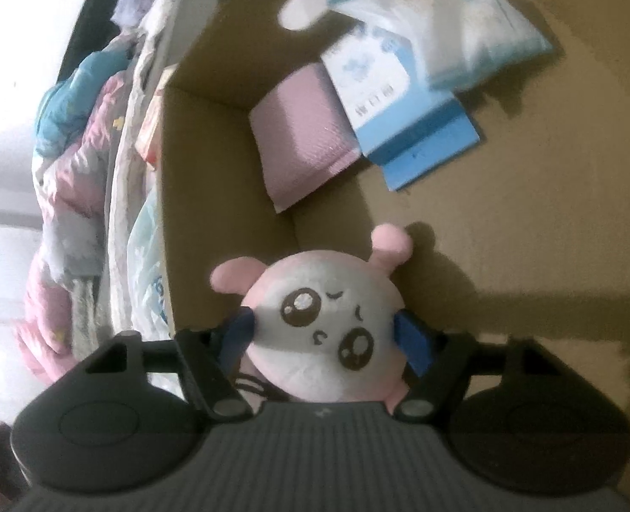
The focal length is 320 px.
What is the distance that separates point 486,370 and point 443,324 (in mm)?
100

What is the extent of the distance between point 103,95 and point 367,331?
118.0 centimetres

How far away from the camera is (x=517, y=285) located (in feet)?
0.468

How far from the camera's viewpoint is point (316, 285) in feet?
0.425

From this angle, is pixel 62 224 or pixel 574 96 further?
pixel 62 224

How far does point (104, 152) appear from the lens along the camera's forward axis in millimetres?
797

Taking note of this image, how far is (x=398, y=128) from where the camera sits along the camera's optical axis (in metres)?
0.173

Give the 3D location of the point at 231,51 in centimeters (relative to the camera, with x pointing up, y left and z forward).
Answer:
(16.7, 7.1, 21.4)

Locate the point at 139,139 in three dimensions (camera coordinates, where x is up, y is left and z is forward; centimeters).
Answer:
(20.2, 31.4, 47.3)

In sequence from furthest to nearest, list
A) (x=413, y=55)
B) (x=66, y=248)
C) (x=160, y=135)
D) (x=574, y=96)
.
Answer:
(x=66, y=248) → (x=160, y=135) → (x=413, y=55) → (x=574, y=96)

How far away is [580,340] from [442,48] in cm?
16.4

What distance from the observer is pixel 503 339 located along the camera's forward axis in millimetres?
146

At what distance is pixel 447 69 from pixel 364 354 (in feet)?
0.441

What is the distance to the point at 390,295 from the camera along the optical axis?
131 millimetres

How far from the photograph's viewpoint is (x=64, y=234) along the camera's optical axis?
0.649 metres

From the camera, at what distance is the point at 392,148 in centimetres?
18.3

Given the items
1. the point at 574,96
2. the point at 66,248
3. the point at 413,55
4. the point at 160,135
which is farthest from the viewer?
the point at 66,248

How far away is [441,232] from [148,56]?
87.1 cm

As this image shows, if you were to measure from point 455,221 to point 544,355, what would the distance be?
0.111m

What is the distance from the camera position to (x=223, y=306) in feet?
0.615

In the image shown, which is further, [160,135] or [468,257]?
[160,135]

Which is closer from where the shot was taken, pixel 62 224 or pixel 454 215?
pixel 454 215

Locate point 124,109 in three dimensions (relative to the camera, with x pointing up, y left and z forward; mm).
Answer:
(398, 535, 695)
